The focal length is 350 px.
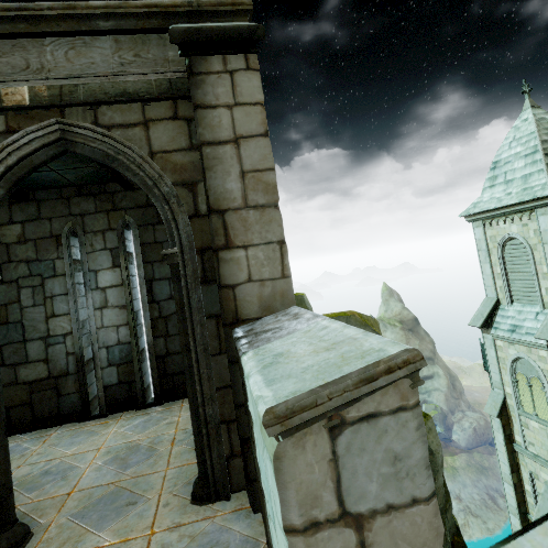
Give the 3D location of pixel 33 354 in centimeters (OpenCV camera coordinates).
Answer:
(-429, 142, 639)

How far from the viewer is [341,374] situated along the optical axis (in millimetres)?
1430

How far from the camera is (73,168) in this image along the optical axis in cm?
556

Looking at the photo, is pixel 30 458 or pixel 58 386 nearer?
pixel 30 458

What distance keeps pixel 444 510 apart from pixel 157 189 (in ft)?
22.6

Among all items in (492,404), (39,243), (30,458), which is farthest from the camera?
(492,404)

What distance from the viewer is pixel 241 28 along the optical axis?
3.20m

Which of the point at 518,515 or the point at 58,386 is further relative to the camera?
the point at 518,515

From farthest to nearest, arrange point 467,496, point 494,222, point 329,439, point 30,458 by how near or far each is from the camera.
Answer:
point 467,496 → point 494,222 → point 30,458 → point 329,439

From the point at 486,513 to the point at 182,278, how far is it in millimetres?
69391

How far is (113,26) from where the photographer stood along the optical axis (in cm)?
358

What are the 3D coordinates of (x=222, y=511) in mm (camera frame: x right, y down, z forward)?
(-485, 2208, 3509)

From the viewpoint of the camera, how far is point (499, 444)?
2019 cm

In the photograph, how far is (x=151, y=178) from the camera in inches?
140

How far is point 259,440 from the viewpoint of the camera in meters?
2.01

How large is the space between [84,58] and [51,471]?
16.8 ft

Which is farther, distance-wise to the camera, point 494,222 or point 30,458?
point 494,222

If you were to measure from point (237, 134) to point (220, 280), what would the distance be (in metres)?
1.44

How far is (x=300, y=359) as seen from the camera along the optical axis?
1796mm

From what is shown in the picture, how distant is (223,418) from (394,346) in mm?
2686

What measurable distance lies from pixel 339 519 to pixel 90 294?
6.31 m

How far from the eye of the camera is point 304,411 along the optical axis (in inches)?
53.4

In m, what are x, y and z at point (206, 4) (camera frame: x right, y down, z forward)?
(-0.76, -3.02, 3.69)
